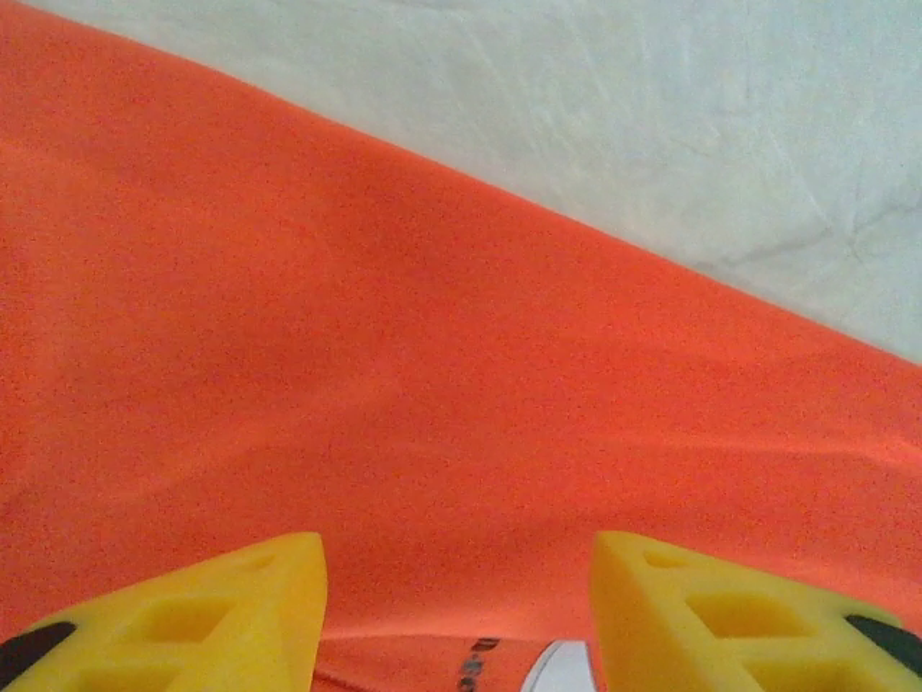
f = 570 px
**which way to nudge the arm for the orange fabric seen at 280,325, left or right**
Left

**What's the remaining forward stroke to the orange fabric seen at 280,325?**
5 centimetres

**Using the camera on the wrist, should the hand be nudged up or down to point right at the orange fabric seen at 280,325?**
Up

